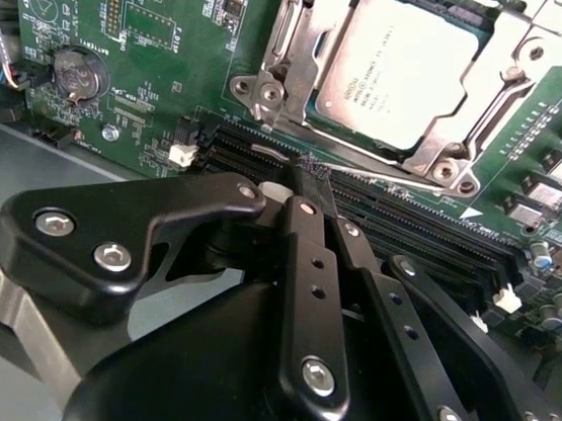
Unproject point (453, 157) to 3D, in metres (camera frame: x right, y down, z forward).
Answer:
(0.062, -0.019, 0.144)

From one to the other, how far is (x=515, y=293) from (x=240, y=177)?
12.0cm

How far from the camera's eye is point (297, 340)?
0.228 feet

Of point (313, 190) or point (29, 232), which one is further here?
point (313, 190)

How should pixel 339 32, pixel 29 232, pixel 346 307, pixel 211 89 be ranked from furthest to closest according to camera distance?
1. pixel 211 89
2. pixel 339 32
3. pixel 346 307
4. pixel 29 232

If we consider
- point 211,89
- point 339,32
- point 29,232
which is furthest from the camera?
point 211,89

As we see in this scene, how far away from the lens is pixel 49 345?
0.219ft

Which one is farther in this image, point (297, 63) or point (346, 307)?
point (297, 63)

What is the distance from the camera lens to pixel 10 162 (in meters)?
0.174

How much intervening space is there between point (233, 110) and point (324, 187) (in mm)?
49

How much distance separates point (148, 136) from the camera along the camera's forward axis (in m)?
0.177

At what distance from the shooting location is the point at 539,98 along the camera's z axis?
5.11 inches

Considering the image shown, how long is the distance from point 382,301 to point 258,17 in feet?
0.335

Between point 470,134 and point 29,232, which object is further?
point 470,134

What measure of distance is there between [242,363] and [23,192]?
0.053m

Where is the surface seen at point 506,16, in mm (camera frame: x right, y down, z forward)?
(64, -55, 113)

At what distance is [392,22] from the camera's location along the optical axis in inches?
4.72

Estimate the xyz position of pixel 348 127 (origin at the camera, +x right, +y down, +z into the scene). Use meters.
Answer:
(0.024, -0.030, 0.142)

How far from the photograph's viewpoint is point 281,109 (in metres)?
0.149

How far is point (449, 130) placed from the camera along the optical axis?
137mm

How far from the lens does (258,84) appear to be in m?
0.145

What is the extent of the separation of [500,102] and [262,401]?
11.8 cm

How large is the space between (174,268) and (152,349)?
4.4cm
